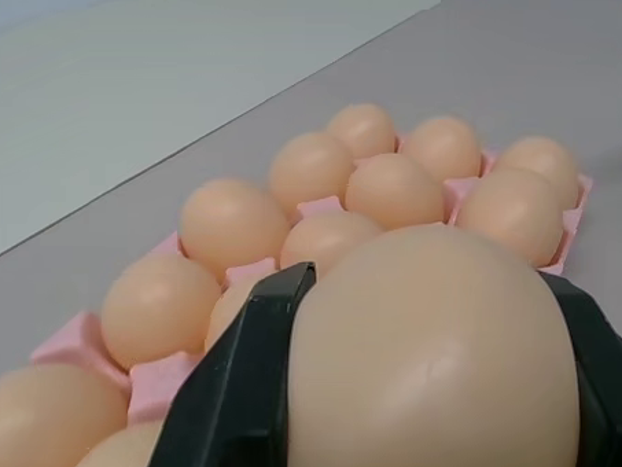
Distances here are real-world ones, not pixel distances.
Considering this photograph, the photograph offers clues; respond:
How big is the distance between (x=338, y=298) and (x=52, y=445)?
4.31 inches

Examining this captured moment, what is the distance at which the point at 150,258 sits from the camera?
0.596 ft

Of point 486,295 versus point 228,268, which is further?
point 228,268

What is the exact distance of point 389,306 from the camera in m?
0.07

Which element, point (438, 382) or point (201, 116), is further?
point (201, 116)

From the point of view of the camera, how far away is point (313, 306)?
73 mm

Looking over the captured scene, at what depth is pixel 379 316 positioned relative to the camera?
0.07m

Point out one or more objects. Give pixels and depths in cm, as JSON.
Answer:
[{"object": "pink carton", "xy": [72, 334], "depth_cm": 17.1}]

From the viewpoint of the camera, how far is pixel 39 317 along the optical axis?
9.03 inches

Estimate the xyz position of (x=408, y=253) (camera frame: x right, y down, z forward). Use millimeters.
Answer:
(13, 3, 72)

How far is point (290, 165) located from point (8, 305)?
0.438 ft

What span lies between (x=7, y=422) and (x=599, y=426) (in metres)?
0.14

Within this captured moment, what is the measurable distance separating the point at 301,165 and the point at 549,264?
110 mm

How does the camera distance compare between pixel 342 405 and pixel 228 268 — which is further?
pixel 228 268

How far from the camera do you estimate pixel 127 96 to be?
425mm

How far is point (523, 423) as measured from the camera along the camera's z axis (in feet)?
0.19

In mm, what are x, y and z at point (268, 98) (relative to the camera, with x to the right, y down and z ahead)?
(-31, -99, 406)

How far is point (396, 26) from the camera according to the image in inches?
21.27
